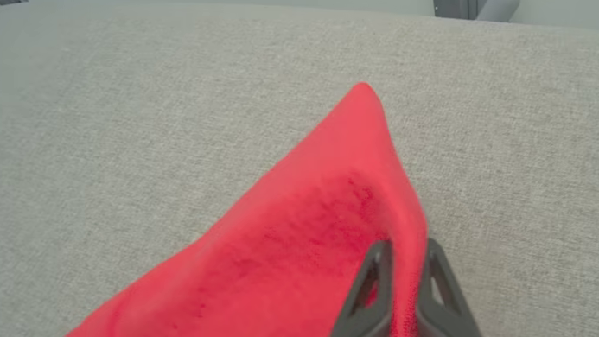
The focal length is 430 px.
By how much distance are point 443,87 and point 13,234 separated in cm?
28.5

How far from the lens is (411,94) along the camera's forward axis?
255 mm

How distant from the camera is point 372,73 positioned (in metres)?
0.276

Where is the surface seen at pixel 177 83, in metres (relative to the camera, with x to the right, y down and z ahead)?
(-0.083, -0.058, 0.331)

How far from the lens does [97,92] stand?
0.354 metres

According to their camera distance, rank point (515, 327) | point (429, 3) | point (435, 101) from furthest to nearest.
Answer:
point (429, 3)
point (435, 101)
point (515, 327)

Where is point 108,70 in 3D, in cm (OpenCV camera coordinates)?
(-14.2, -7.3, 36.7)

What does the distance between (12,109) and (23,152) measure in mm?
56

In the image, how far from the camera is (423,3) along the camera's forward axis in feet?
1.939

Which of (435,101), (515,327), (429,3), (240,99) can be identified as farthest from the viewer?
(429,3)

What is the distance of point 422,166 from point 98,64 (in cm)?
27.8

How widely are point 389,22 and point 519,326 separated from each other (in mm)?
226

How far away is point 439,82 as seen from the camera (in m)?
0.254

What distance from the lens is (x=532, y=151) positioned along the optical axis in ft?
0.675

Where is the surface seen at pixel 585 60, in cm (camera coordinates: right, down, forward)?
(16.8, -6.6, 23.1)

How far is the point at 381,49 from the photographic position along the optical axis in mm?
291

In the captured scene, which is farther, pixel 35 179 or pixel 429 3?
pixel 429 3

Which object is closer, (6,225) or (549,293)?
(549,293)

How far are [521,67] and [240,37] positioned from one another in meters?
0.205

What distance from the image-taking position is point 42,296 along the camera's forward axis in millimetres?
267

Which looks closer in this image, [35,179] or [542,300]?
[542,300]

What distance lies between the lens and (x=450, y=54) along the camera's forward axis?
0.877 feet

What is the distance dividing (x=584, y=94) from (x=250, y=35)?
0.237 meters
